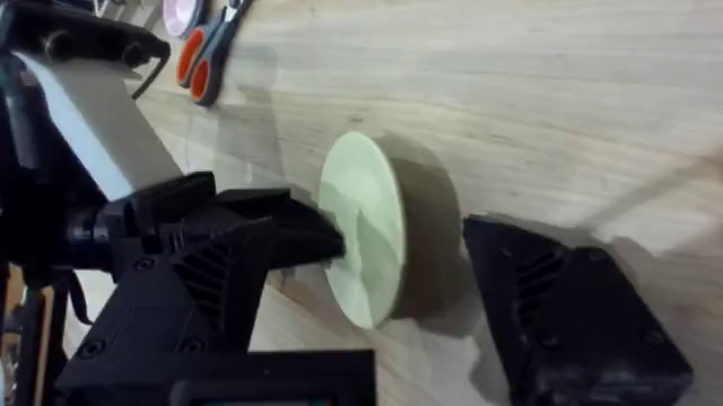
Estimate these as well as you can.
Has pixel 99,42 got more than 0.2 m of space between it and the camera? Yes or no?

Yes.

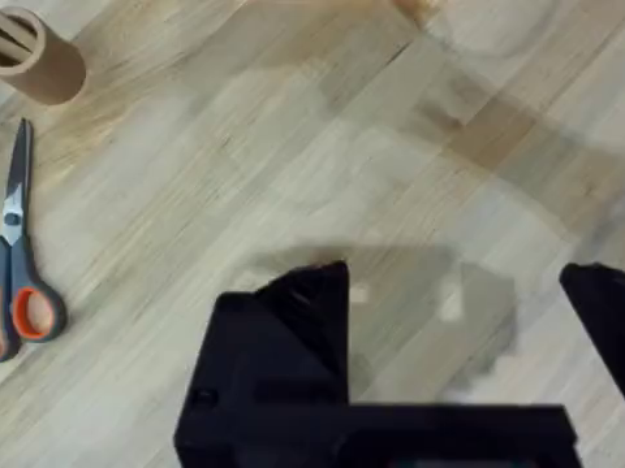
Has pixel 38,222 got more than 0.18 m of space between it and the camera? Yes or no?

Yes.

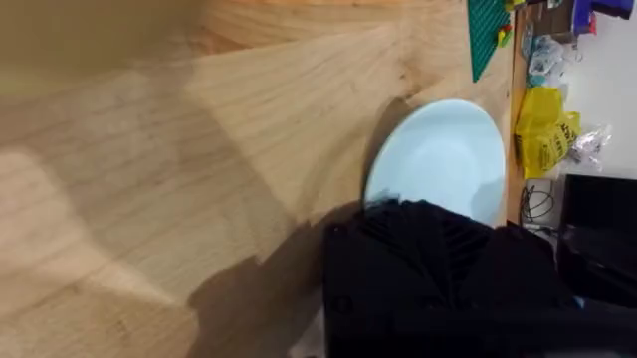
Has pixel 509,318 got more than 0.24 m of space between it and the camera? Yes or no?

No.

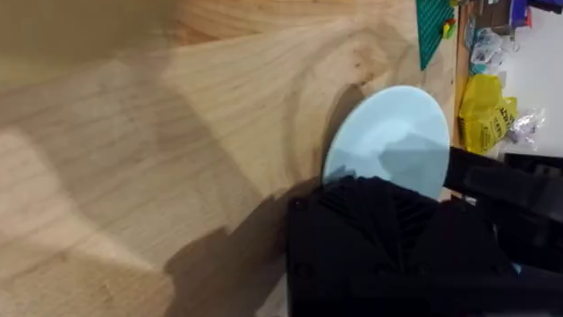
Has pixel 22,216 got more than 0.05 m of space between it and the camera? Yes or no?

Yes.

